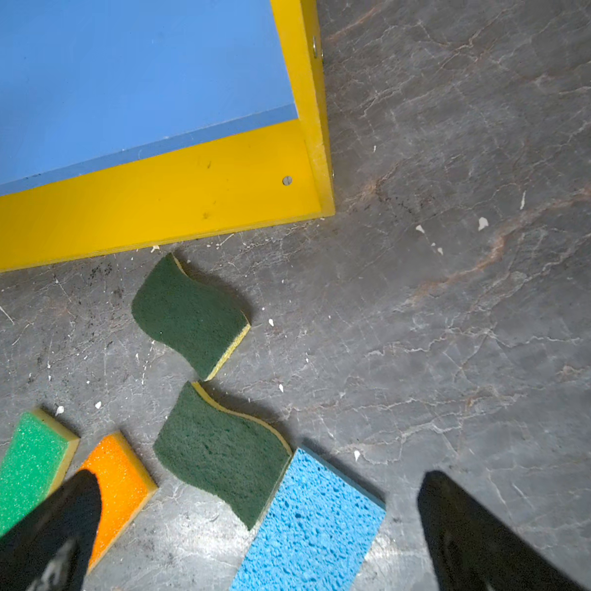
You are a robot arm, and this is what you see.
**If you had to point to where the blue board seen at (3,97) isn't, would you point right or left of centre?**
right

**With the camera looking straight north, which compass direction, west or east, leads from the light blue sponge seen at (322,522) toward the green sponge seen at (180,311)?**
west

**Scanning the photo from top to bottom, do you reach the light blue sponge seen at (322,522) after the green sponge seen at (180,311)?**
yes

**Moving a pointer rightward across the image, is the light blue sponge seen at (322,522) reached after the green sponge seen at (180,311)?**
yes

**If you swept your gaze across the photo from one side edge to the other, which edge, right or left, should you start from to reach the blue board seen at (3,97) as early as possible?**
left

